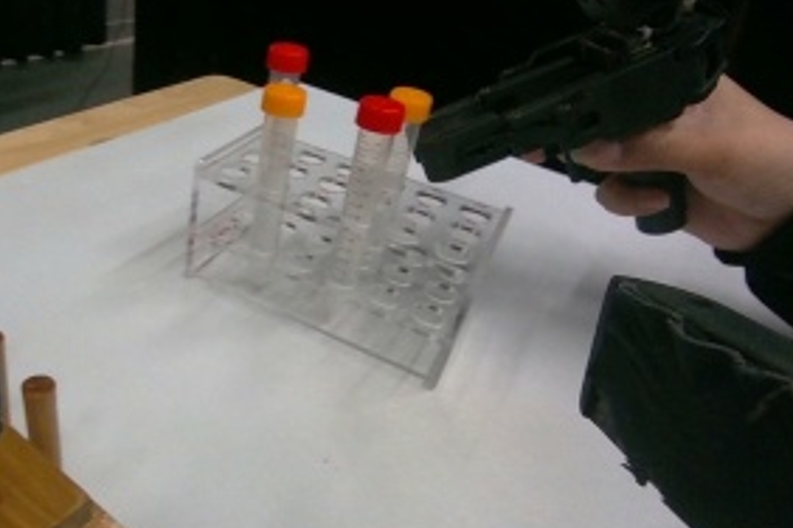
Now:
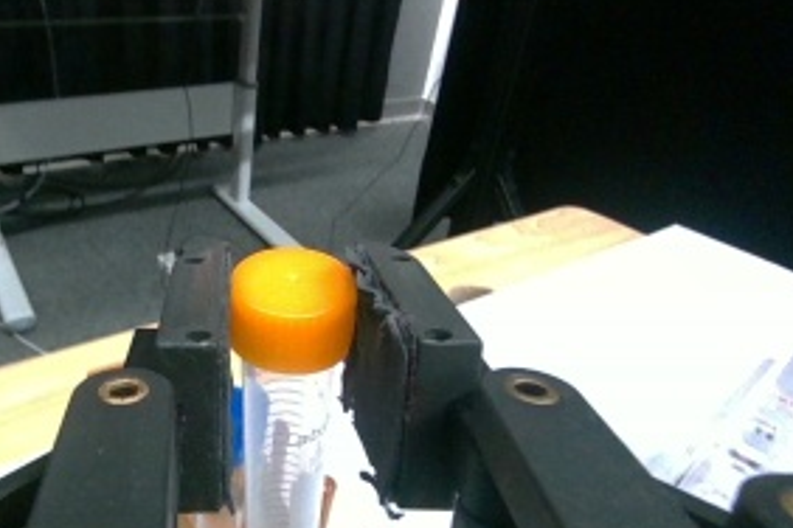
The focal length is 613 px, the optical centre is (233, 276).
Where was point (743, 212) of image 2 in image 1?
[375, 85]
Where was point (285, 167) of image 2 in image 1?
[10, 96]
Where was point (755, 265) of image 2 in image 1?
[332, 101]
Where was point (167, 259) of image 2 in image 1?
out of view
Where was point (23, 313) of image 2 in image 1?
out of view
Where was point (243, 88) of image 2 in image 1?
out of view
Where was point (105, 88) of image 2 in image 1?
out of view
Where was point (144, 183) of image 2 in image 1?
out of view
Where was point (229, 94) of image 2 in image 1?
out of view
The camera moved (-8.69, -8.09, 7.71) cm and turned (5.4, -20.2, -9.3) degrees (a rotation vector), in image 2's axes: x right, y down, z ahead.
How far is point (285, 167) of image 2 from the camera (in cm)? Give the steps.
Match in image 1: (10, 96)
Lens distortion: small
With the camera's turn undone = (10, 96) rotated by (-5.4, 20.2, 9.3) degrees = (261, 151)
Parallax in x = 261 - 285 = -24 px
Pixels from centre = 261 - 233 = 28 px
Depth = (focal length × move right - pixels from centre × move ahead) / parallax = (613 × (-8.69) - 28 × 7.71) / (-24) = (-5326.97 - 215.88) / (-24) = -5542.85 / (-24) = 231.0 cm
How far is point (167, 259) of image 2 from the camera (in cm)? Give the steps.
Match in image 1: out of view, so can't triangulate
Depth by eye ≈ 166.5 cm
